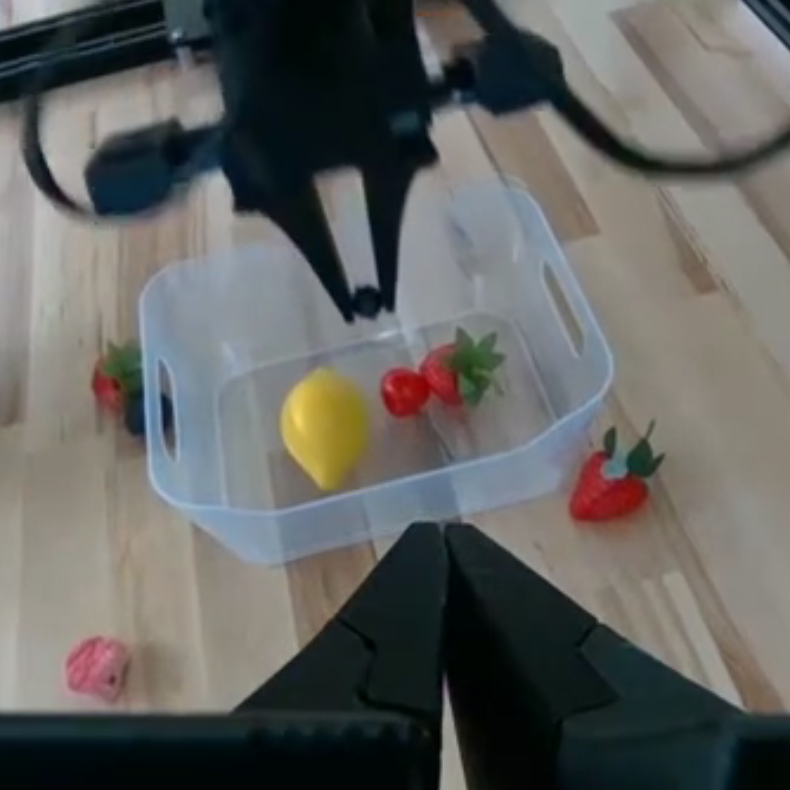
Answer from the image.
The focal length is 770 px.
If the image were flipped so that up becomes down, which side of the strawberry near (611, 493) would the lemon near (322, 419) be on, left or right?
Left.
If the strawberry near (611, 493) is towed to the right on screen, is it being pulled toward the lemon?
No.
